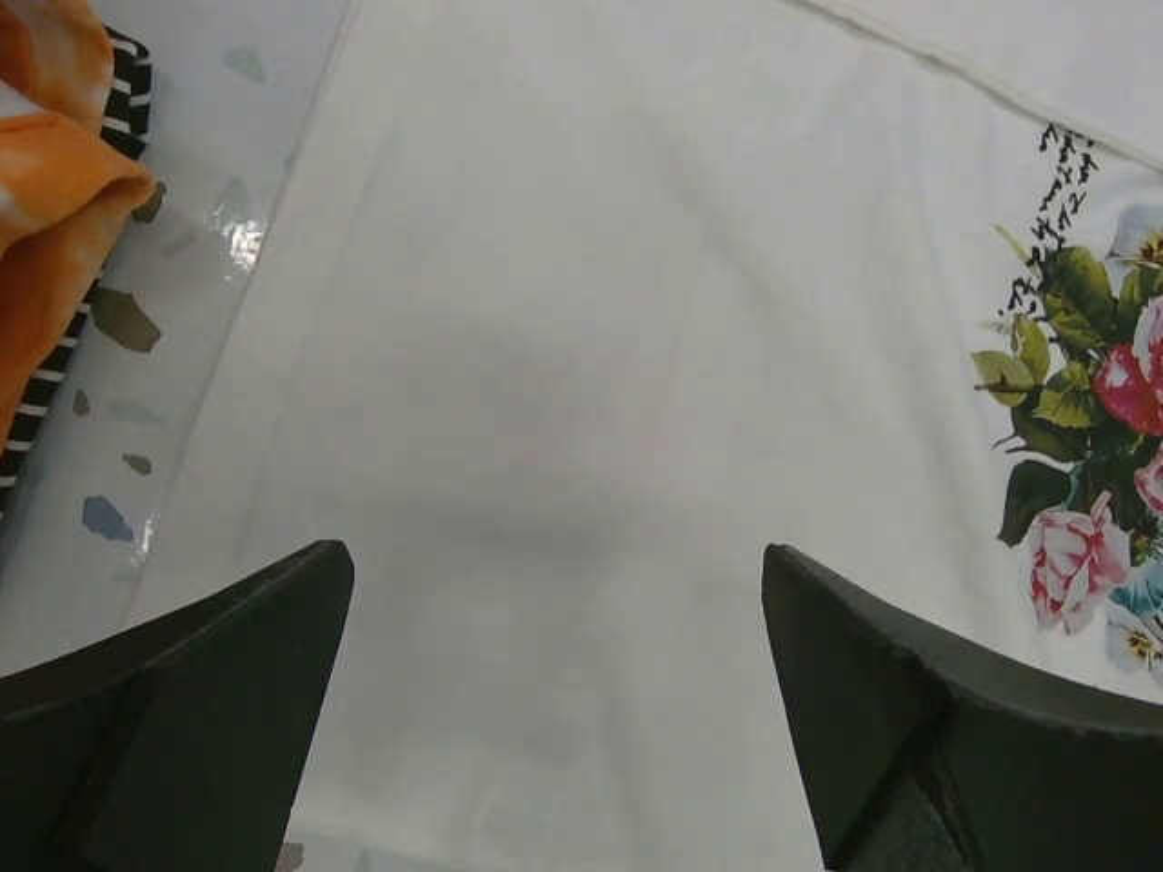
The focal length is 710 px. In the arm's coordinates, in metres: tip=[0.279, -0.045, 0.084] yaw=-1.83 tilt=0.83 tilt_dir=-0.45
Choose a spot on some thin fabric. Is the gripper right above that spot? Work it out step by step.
Thin fabric: pixel (640, 291)
Going straight down, the gripper lands at: (513, 512)
Gap right in the image ≈ 0.041 m
Gap up in the image ≈ 0.071 m
Image right, in the arm's axes = (cos(yaw), sin(yaw)) = (cos(-1.83), sin(-1.83)) = (-0.256, -0.967)
Image up, in the arm's axes = (-sin(yaw), cos(yaw)) = (0.967, -0.256)
Move = gap right × image right + gap up × image up = 0.041 × (-0.256, -0.967) + 0.071 × (0.967, -0.256) = (0.058, -0.058) m
Target = tip + move = (0.279, -0.045) + (0.058, -0.058) = (0.337, -0.103) m
Distance to move = √(0.058² + (-0.058)²) = 0.082 m
Lined up (within 0.02 m)? 0.082 ≥ 0.02, so no
